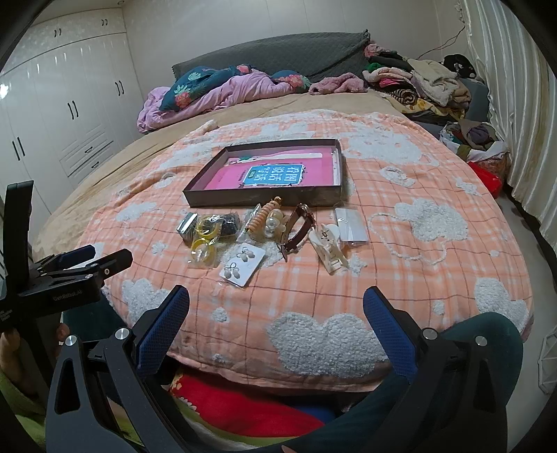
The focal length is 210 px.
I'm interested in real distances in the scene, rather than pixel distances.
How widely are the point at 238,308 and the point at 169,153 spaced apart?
0.750m

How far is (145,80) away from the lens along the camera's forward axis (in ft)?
6.479

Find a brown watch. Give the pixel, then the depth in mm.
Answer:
(298,227), 332 mm

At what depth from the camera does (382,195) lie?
13.50 inches

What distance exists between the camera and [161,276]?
11.84 inches

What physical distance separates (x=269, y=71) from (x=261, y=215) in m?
2.058

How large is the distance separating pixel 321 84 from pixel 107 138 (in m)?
2.402

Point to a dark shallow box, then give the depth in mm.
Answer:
[265,199], 365 mm

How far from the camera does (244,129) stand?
2.596 feet

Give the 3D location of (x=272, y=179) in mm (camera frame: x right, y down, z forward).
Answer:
(-9, -101, 433)

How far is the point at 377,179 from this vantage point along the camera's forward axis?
381 millimetres

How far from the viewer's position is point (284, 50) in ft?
5.110

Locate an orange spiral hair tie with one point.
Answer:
(262,217)

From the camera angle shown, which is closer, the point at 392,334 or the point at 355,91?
the point at 392,334

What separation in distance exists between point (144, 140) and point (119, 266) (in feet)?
5.046

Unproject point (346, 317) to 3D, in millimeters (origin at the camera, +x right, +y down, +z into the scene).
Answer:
(80, 102, 220)

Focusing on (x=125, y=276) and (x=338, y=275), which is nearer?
(x=338, y=275)

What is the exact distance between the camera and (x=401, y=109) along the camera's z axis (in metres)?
1.227

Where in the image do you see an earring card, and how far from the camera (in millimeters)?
(242, 265), 284 millimeters

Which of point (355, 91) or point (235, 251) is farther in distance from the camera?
point (355, 91)

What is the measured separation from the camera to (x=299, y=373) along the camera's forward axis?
21.9 centimetres
